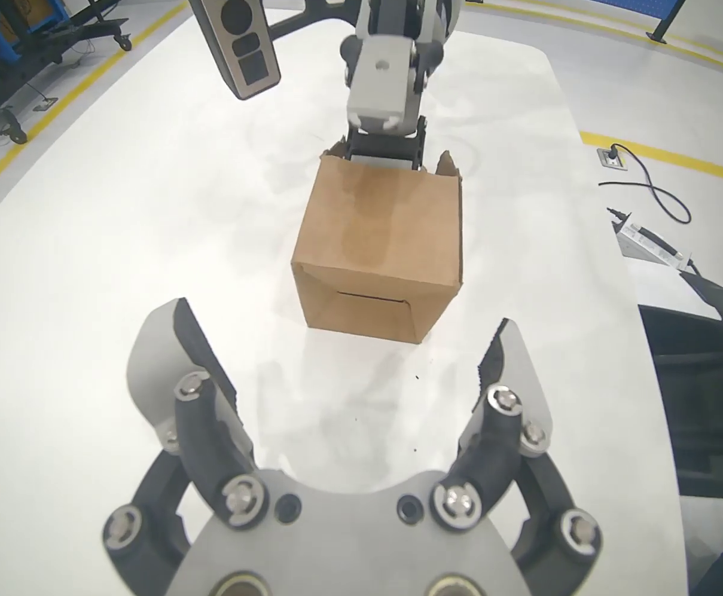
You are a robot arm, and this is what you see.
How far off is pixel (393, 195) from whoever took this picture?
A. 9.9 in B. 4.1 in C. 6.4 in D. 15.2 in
C

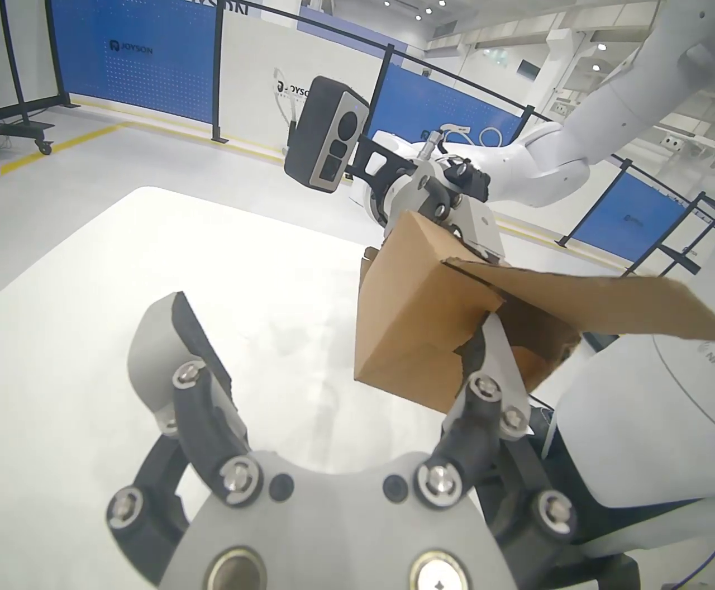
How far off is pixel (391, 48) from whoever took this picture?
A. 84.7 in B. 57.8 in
A

